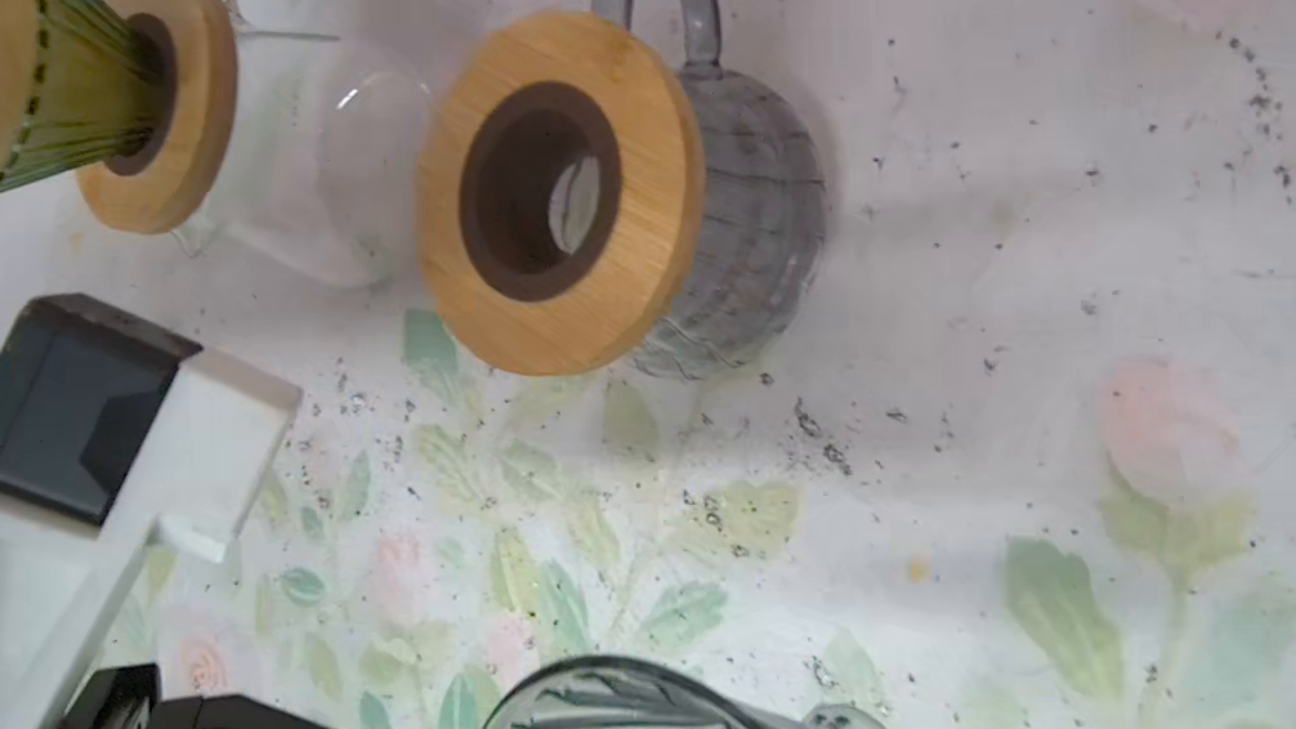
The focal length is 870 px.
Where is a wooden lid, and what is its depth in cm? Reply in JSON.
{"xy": [568, 88], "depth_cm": 25.2}
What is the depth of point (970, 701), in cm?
28.9
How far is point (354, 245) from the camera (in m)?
0.454
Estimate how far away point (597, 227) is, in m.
0.244
